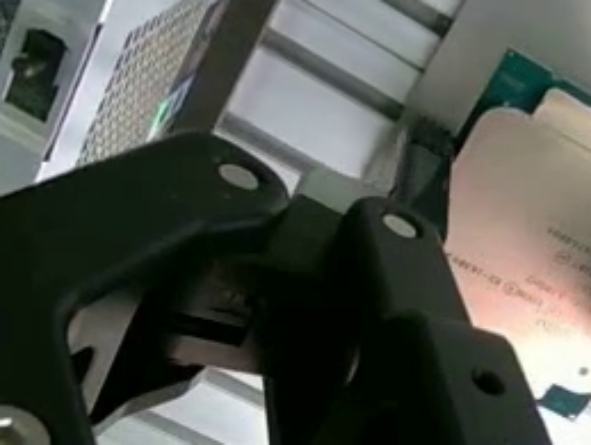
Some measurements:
The camera is separated from the cpu at pixel (x=573, y=240) by 140 millimeters.
Out of the spot at pixel (x=96, y=87) and the spot at pixel (x=498, y=300), closest to the camera is the spot at pixel (x=498, y=300).
Between the spot at pixel (x=512, y=437) and the spot at pixel (x=258, y=101), the nearer to the camera turns out to be the spot at pixel (x=512, y=437).
Of the spot at pixel (x=395, y=229) and the spot at pixel (x=446, y=170), the shallower in depth is the spot at pixel (x=395, y=229).
Relative to the camera, the spot at pixel (x=81, y=135) sits at a depth of 238 millimeters.
